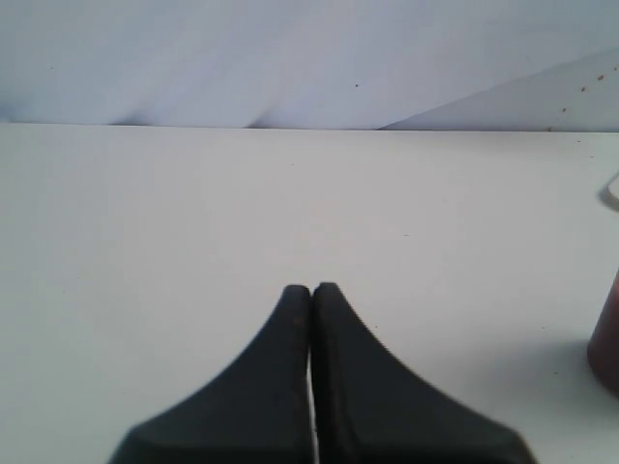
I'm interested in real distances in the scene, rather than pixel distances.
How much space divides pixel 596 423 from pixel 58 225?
48.9cm

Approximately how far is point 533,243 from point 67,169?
53.9 centimetres

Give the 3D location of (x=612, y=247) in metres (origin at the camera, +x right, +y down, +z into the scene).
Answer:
(0.282, 0.035, 0.446)

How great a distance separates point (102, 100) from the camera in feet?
2.251

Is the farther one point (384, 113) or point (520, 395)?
point (384, 113)

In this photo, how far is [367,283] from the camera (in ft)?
1.337

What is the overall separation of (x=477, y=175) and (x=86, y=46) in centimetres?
53.1

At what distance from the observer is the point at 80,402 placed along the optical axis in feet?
1.027

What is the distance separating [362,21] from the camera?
0.607 m

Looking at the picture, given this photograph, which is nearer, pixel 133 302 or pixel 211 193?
pixel 133 302

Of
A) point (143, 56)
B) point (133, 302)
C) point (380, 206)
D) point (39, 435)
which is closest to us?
point (39, 435)

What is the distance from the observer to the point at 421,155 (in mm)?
619

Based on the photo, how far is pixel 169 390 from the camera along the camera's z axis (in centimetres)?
32.0

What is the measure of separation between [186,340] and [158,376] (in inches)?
1.34

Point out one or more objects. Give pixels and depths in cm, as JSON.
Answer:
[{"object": "bottle", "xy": [608, 338], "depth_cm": 30.0}]

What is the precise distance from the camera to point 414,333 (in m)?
0.359

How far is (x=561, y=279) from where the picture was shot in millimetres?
409

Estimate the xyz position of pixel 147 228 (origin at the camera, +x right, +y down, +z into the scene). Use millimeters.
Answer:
(-163, 18, 484)
